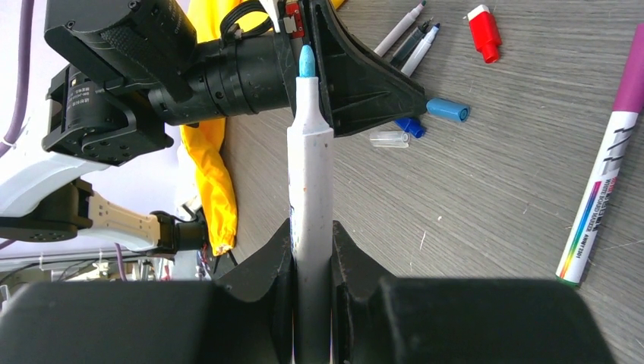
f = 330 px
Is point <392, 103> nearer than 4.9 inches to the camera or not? no
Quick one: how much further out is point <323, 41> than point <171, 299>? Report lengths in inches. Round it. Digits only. 7
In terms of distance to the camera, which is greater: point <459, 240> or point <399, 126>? point <399, 126>
